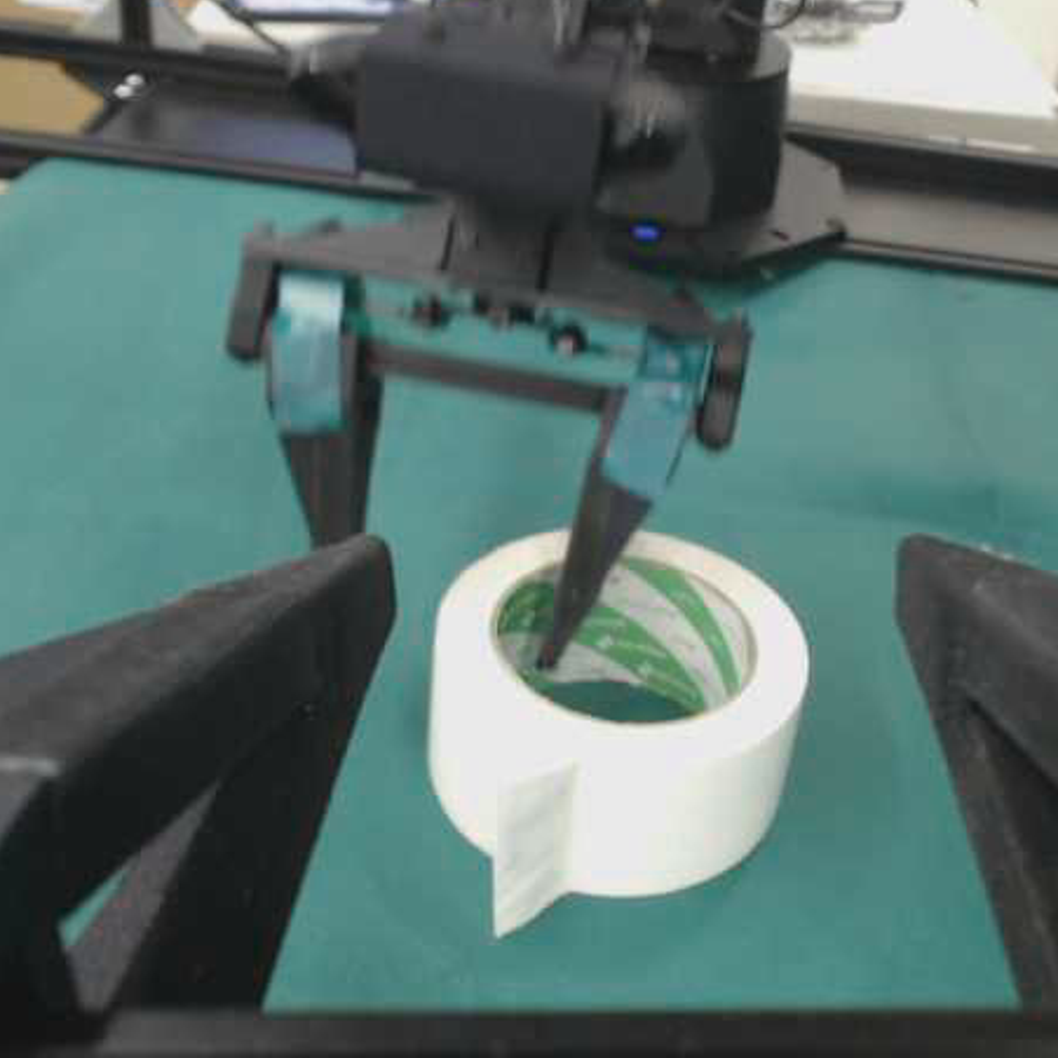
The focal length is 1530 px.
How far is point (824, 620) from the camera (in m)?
0.53
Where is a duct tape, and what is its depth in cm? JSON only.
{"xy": [622, 770], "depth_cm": 38.6}
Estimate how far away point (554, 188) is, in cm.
35.3
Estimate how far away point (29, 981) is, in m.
0.08
